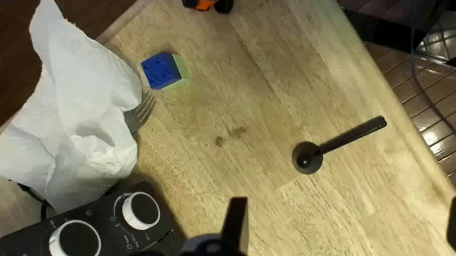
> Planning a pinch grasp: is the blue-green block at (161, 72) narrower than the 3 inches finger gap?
yes
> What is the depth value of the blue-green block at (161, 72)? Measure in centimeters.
approx. 41.7 centimeters
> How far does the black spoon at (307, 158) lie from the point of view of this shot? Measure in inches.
approx. 16.5 inches
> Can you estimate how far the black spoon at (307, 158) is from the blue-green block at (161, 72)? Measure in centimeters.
approx. 18.9 centimeters
